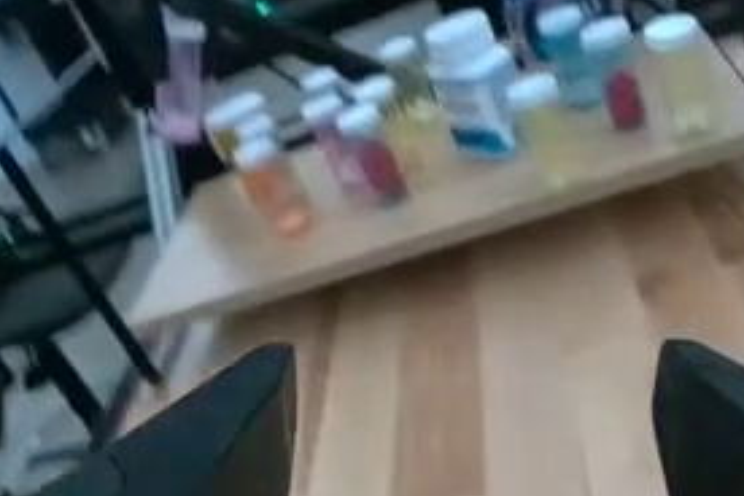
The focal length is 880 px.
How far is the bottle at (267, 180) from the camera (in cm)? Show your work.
Real span ≈ 6.8 cm
Edges: (246, 145), (301, 234)
Apparent span = √((301 − 246)² + (234 − 145)²) = 105 px
Depth = focal length × real span ÷ apparent span = 880 × 6.8 ÷ 105 = 57.0 cm
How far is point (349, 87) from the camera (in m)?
0.584
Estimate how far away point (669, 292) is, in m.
0.446
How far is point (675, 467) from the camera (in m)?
0.097
